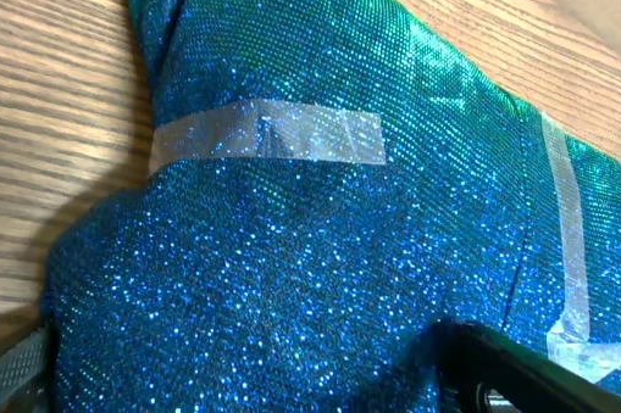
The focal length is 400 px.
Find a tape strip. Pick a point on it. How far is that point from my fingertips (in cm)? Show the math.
Where the fingertips would meet: pixel (262, 334), depth ≈ 9.5 cm
Tape strip: pixel (265, 135), depth ≈ 9.7 cm
Forward = object depth - fingertip depth = 9.7 - 9.5 = 0.2 cm
Right of the fingertips ≈ 0.1 cm
Down from the fingertips ≈ -4.8 cm
Total distance = √(forward² + right² + down²) = √(0.2² + 0.1² + (-4.8)²) = 4.8 cm
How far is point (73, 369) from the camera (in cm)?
7.9
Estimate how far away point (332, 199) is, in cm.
9.5
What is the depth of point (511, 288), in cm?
10.3
